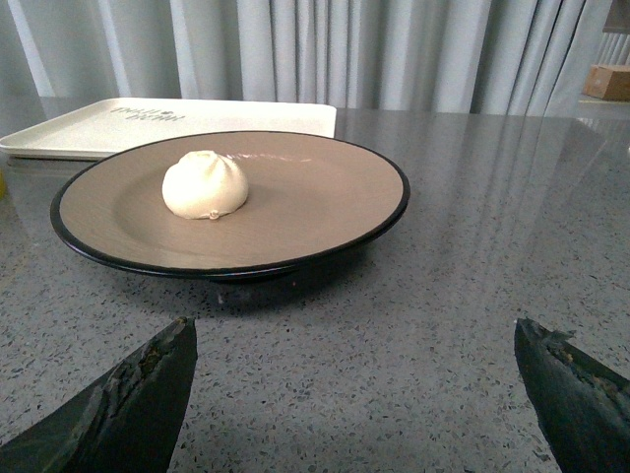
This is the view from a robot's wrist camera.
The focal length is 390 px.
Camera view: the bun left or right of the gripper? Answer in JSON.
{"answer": "left"}
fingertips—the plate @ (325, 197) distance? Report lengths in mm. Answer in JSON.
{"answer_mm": 199}
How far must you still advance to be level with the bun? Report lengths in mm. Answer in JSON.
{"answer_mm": 157}
